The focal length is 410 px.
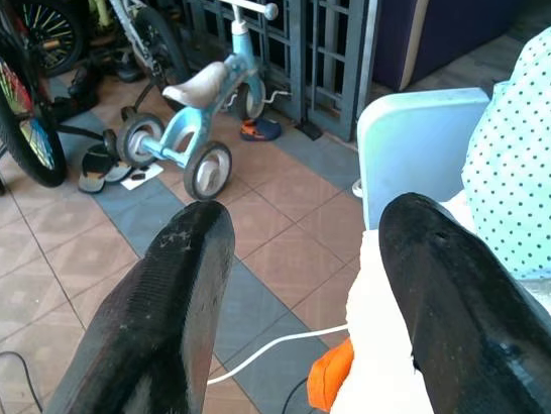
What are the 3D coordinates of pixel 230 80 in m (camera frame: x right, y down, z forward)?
(-0.137, -0.390, 1.249)

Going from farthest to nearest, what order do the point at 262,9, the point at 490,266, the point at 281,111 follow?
the point at 281,111
the point at 262,9
the point at 490,266

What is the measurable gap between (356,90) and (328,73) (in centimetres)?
12.2

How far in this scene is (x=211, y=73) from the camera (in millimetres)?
1194

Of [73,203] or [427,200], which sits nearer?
[427,200]

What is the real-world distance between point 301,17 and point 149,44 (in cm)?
56.4

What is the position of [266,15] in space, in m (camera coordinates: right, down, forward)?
(-0.023, -0.525, 1.104)

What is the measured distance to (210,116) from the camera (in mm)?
1217

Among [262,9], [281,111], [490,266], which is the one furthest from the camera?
[281,111]

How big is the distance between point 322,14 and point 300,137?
0.39 metres

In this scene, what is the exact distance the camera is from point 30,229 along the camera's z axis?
1.17m

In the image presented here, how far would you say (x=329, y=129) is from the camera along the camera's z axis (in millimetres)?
1346

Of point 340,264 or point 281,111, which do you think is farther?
point 281,111

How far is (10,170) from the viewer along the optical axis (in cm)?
135.5

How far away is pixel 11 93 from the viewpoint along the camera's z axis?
1.16m

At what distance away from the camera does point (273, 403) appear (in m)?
0.82

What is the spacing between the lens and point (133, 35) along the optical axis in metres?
1.46

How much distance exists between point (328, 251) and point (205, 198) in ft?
1.25

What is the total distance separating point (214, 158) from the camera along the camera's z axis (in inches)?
44.96

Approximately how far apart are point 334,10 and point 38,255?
3.442ft

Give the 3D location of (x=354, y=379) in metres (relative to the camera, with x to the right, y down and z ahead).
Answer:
(0.055, 0.119, 0.284)

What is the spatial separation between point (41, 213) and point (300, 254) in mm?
774
